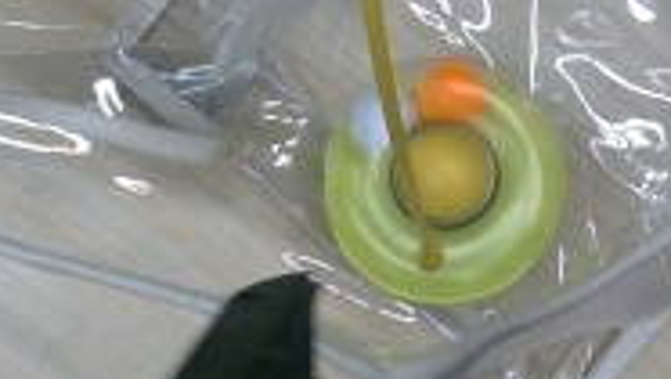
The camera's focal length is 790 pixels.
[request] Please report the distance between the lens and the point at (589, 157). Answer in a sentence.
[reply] Measured from the camera, the point at (589, 157) is 12.7 inches away.
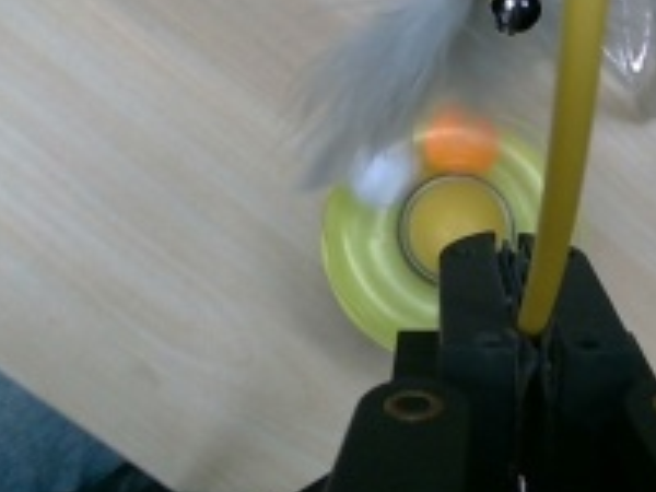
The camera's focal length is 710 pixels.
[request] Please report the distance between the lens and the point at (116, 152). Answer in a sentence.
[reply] Measured from the camera, the point at (116, 152) is 11.3 inches away.
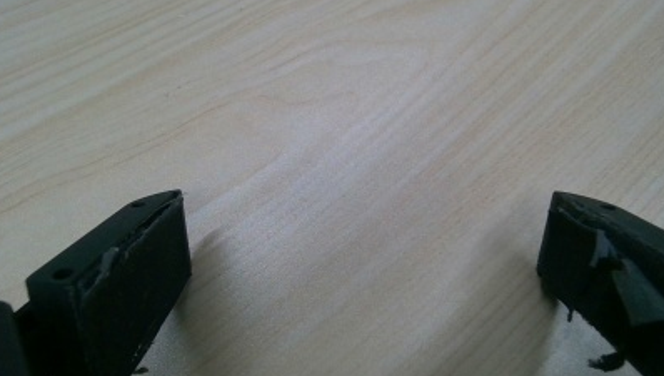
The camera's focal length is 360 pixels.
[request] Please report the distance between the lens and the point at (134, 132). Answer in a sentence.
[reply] Measured from the camera, the point at (134, 132) is 5.0 inches away.
